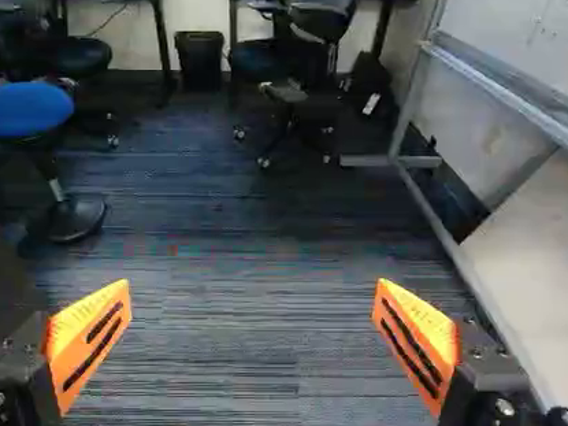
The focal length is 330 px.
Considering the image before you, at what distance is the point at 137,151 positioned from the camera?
72.17 inches

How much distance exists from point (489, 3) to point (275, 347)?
1.275 metres

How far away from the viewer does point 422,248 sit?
1442 millimetres

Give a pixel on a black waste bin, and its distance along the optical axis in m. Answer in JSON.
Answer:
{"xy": [200, 58], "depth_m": 2.451}

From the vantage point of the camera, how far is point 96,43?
1684mm

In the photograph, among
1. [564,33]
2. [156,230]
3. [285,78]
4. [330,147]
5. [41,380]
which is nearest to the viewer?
[41,380]

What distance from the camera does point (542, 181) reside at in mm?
1119

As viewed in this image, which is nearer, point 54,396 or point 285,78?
point 54,396

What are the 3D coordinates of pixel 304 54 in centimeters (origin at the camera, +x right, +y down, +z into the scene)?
(9.3, -77.3, 160.3)

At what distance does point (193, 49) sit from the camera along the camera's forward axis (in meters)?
2.398

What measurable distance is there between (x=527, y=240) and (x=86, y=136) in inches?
88.35

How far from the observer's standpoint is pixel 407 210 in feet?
5.336

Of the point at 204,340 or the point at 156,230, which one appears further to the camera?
the point at 156,230

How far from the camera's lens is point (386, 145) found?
208.2cm

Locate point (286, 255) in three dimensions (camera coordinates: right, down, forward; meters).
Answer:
(0.005, 0.173, 1.337)

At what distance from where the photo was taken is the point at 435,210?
1602 mm

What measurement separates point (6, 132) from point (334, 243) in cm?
121.8

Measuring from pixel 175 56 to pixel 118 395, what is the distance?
2.582 meters
